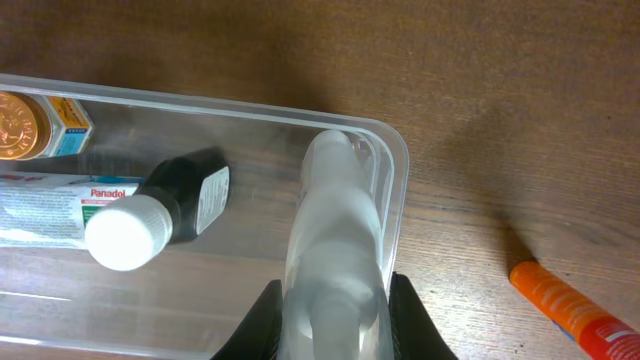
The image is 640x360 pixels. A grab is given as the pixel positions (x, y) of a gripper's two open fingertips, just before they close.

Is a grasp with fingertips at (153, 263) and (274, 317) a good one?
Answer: No

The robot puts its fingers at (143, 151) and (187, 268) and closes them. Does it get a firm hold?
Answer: Yes

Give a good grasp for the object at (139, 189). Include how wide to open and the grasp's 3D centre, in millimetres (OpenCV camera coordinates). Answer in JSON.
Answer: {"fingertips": [[134, 156], [179, 267]], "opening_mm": 62, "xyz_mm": [-81, 18, 165]}

